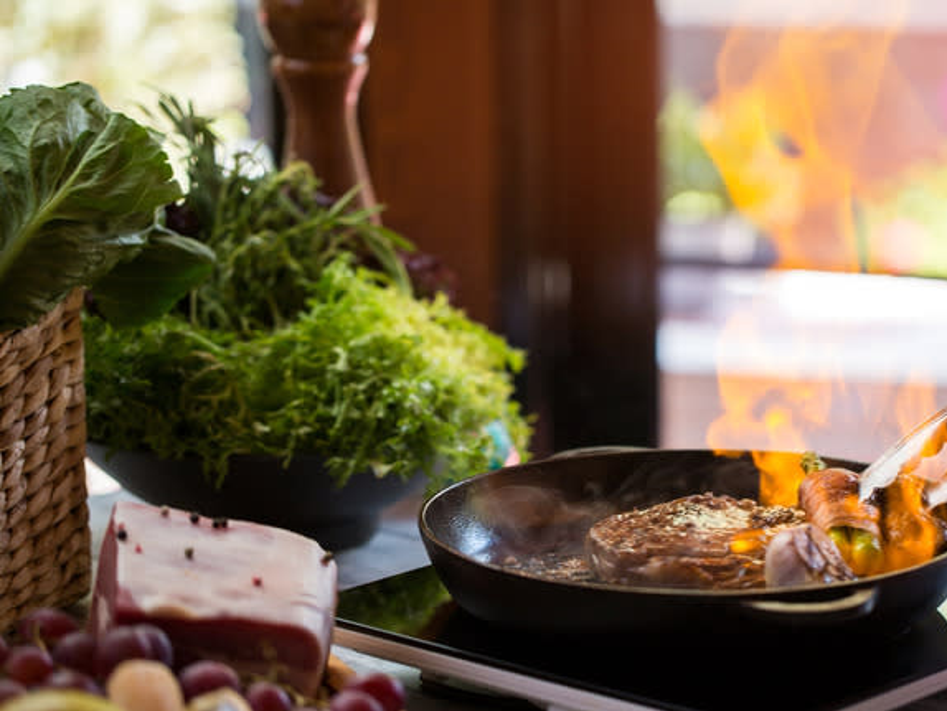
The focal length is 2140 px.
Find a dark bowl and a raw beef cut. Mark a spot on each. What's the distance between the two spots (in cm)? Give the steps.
Dark bowl: pixel (261, 492), depth ≈ 129.0 cm
Raw beef cut: pixel (218, 589), depth ≈ 98.2 cm
Gap across the image ≈ 4.4 cm
Depth gap = 129.0 − 98.2 = 30.8 cm
Total distance = √(gap across the image² + depth gap²) = √(4.4² + 30.8²) = 31.1 cm
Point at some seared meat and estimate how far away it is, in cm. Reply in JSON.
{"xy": [688, 543], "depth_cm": 105.9}
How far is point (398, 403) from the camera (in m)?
1.309
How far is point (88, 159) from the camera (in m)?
1.122
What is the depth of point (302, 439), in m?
1.289
